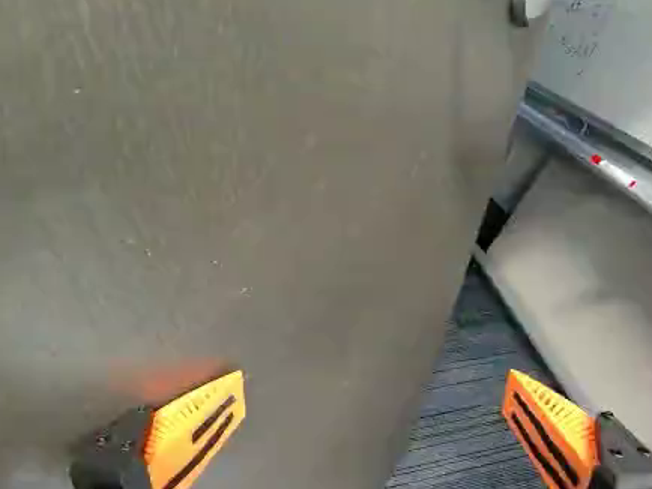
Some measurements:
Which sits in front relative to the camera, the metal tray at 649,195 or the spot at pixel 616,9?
The metal tray at 649,195.
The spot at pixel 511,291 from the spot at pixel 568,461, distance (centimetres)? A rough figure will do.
Approximately 134 cm.
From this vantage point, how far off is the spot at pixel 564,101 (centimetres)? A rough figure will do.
Approximately 91 cm.
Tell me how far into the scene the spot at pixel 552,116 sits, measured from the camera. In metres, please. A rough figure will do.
Approximately 0.94 m.
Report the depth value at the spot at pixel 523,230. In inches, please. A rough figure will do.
Approximately 51 in.
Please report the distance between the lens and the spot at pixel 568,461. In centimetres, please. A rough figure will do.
Approximately 11 cm.
